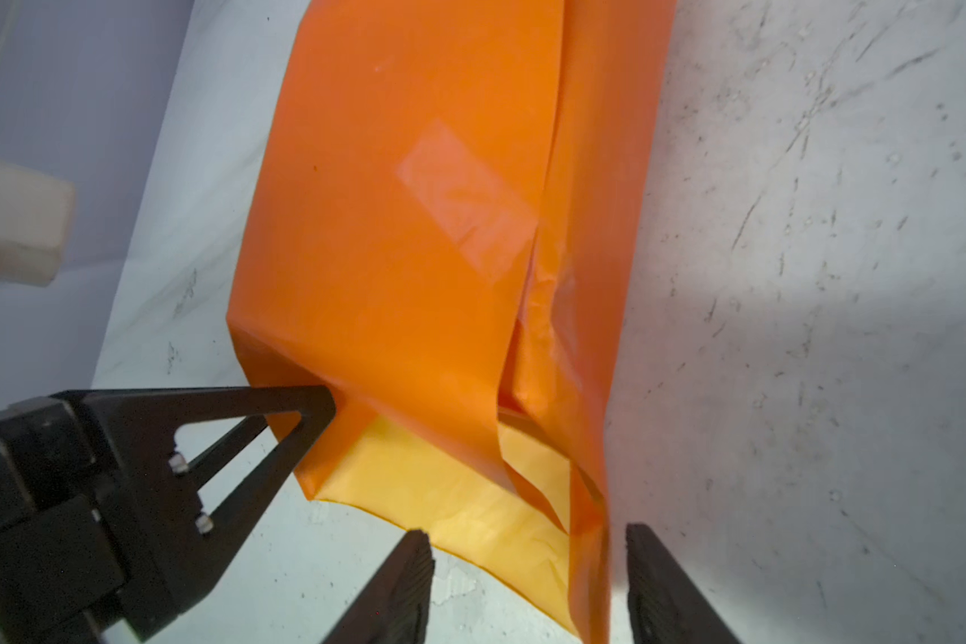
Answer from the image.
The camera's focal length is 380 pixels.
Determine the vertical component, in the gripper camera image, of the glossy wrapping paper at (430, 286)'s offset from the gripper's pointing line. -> up 5.0 cm
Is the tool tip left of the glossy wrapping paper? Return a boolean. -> false
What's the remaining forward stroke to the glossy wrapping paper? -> 4.0 cm
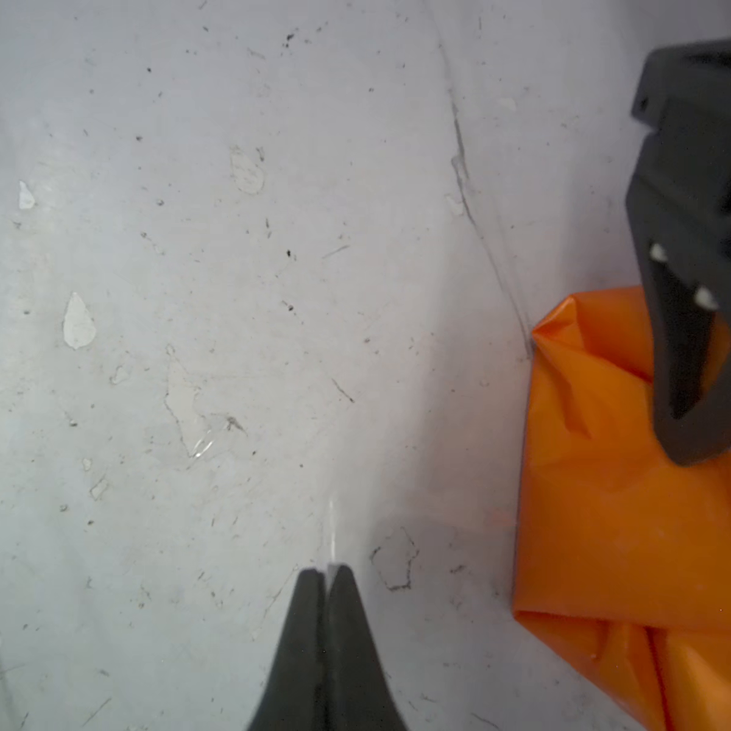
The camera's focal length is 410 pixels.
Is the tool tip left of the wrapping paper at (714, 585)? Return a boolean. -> true
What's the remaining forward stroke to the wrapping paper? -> 1.4 cm
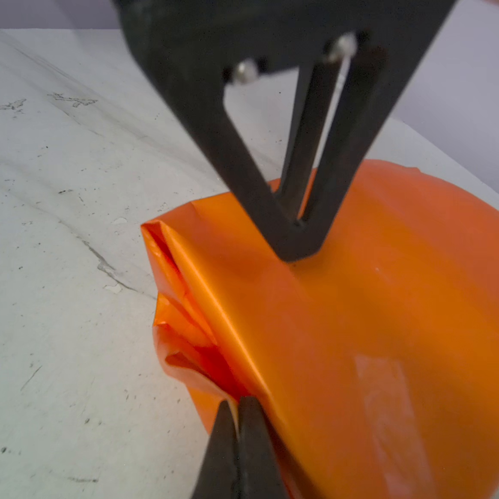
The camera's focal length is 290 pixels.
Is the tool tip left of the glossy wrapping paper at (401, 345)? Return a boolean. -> true
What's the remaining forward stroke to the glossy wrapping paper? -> 1.9 cm
